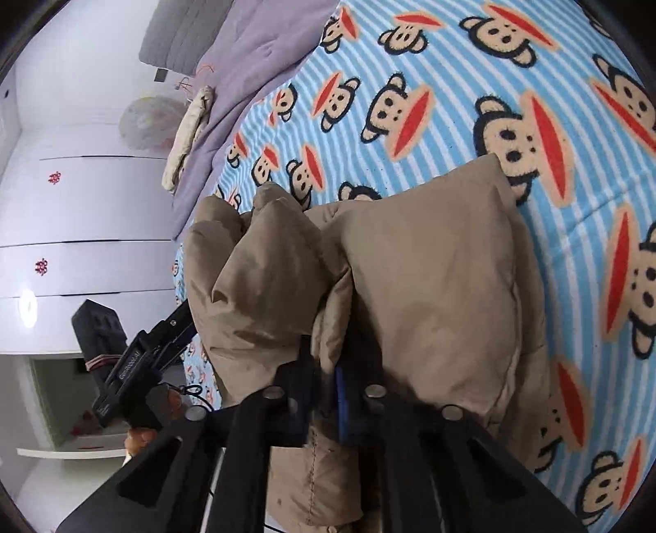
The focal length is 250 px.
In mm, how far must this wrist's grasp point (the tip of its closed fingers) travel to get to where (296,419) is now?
61

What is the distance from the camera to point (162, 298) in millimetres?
1582

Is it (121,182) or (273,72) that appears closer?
(273,72)

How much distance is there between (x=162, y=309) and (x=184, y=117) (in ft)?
4.471

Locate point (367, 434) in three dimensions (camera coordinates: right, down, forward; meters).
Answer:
(0.014, 0.047, 0.066)

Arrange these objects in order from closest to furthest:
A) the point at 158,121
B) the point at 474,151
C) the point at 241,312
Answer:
1. the point at 241,312
2. the point at 474,151
3. the point at 158,121

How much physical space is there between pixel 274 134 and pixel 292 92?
7.5cm

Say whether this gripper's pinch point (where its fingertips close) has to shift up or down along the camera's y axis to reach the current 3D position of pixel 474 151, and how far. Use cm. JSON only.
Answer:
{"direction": "up", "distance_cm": 12.8}

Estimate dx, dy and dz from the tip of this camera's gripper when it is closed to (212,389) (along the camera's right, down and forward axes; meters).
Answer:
(-0.312, 0.277, 0.498)

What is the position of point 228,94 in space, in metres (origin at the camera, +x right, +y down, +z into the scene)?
(-0.242, -0.483, 0.490)

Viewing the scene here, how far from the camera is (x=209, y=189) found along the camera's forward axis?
25.67 inches

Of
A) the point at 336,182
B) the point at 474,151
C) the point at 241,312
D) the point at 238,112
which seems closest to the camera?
the point at 241,312

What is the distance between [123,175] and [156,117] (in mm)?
531

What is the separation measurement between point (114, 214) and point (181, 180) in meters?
1.206

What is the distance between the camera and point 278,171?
34.4 centimetres

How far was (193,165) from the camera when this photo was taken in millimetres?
685

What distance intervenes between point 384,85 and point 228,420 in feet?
0.920

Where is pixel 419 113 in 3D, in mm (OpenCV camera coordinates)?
(82, -138, 165)

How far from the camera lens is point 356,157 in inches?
8.88

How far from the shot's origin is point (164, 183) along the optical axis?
885 millimetres

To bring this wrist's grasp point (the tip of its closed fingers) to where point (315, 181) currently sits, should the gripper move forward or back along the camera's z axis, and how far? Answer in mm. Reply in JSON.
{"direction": "forward", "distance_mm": 158}

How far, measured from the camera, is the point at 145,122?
1.290 m

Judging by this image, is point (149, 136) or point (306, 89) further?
point (149, 136)

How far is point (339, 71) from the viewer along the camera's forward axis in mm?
238

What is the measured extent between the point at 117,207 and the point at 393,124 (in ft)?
6.756

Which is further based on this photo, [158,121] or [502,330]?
[158,121]

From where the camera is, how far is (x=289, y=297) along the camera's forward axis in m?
0.123
